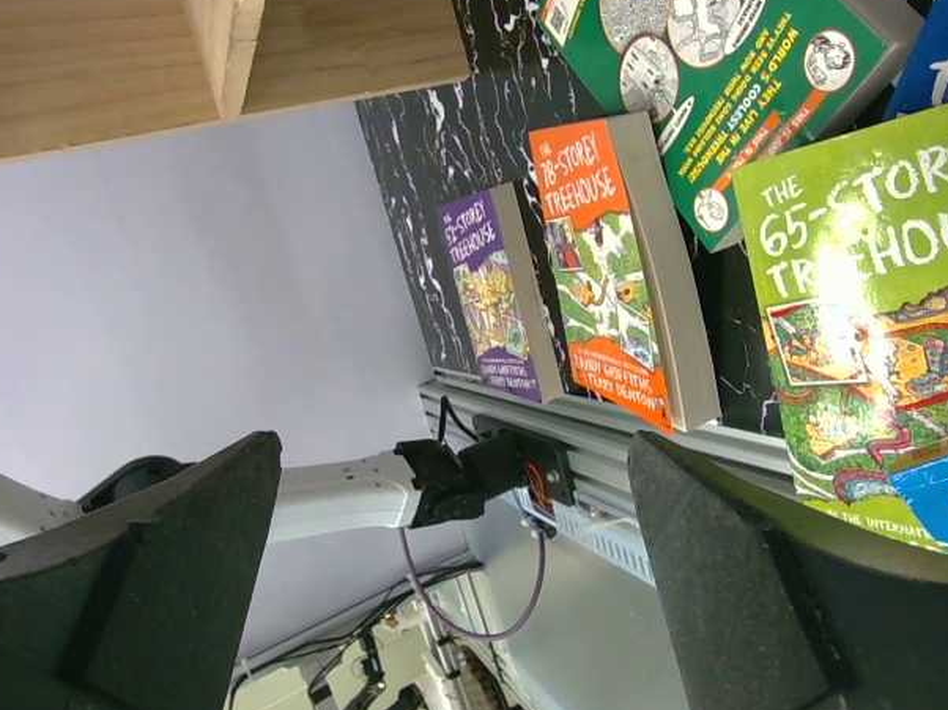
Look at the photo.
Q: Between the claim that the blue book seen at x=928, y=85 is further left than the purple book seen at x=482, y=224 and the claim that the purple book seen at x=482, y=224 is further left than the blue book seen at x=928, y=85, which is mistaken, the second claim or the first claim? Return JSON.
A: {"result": "the first claim"}
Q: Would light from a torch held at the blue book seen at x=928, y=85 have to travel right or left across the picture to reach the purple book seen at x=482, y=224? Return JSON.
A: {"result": "left"}
